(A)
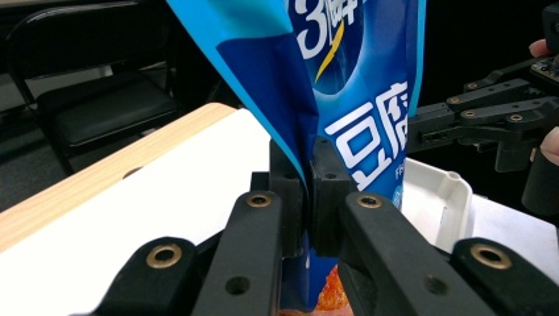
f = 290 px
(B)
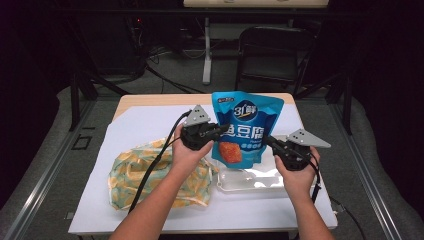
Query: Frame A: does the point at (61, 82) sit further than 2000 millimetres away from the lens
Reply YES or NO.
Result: NO
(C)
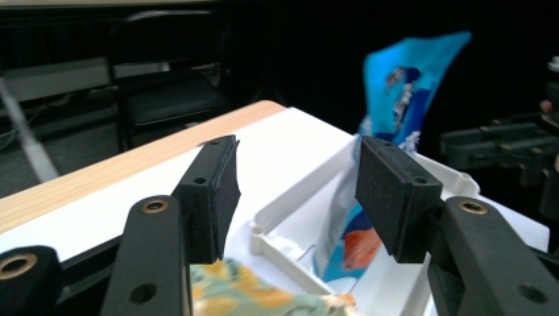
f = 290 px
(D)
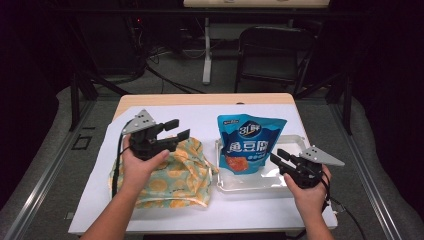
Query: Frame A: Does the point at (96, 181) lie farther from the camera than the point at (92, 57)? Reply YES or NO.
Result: NO
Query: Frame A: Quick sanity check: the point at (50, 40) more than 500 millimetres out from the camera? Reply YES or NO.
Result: YES
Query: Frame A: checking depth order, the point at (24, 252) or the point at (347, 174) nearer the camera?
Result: the point at (347, 174)
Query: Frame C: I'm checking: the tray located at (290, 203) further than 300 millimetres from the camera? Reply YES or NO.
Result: YES
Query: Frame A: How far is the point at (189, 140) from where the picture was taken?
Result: about 480 millimetres
